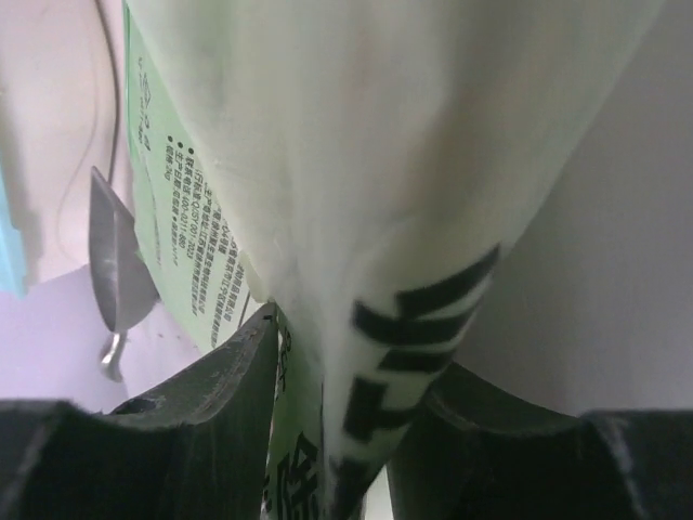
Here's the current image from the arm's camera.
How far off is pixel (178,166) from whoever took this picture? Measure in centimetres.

approx. 15.7 centimetres

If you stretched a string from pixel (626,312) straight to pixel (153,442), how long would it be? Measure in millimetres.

approx. 82 millimetres

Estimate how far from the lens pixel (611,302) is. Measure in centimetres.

approx. 8.8 centimetres

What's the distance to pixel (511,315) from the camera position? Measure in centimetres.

approx. 10.6 centimetres

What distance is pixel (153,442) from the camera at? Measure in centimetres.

approx. 4.3 centimetres

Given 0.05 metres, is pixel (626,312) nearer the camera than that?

no

